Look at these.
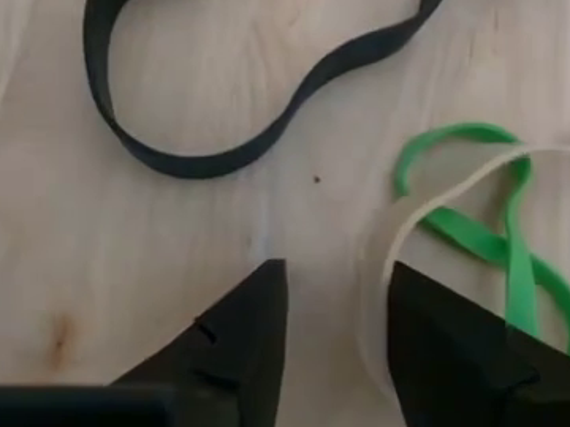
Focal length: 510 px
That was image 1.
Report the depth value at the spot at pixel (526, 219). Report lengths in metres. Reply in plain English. Maybe 0.110 metres.
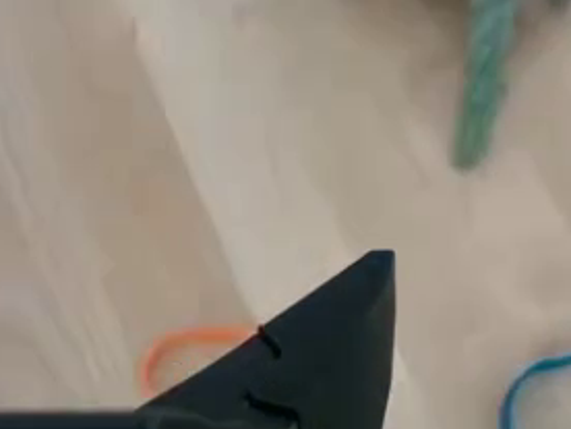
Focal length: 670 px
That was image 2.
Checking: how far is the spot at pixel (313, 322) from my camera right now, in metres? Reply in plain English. Looks like 0.080 metres.
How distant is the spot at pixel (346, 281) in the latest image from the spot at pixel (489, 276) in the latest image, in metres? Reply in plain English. That's roughly 0.201 metres.
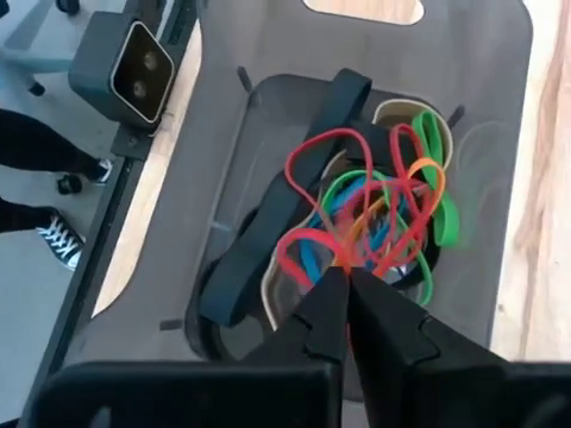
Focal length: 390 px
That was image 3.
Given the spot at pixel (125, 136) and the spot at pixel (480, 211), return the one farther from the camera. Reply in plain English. That's the spot at pixel (125, 136).
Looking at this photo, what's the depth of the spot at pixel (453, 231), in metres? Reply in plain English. It's roughly 0.164 metres from the lens.
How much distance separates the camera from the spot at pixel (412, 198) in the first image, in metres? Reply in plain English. The camera is 0.105 metres from the spot at pixel (412, 198) in the first image.
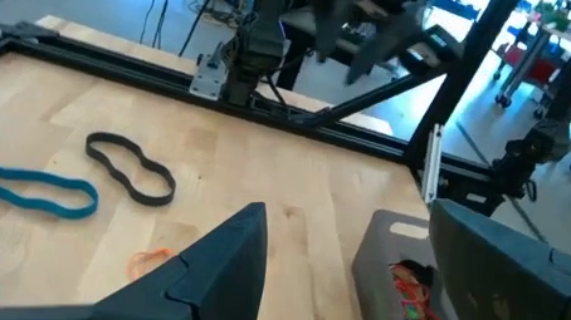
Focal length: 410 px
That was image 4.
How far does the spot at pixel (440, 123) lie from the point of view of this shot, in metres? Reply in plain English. I'd say 0.750 metres.
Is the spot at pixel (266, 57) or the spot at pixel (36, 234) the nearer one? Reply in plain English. It looks like the spot at pixel (36, 234) is nearer.
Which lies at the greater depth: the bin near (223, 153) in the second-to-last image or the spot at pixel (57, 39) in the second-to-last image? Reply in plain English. I think the spot at pixel (57, 39) in the second-to-last image.
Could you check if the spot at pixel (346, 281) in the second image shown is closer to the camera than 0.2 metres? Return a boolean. True
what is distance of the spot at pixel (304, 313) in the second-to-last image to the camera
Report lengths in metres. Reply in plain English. Maybe 0.076 metres.
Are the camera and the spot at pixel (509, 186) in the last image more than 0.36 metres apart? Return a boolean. True
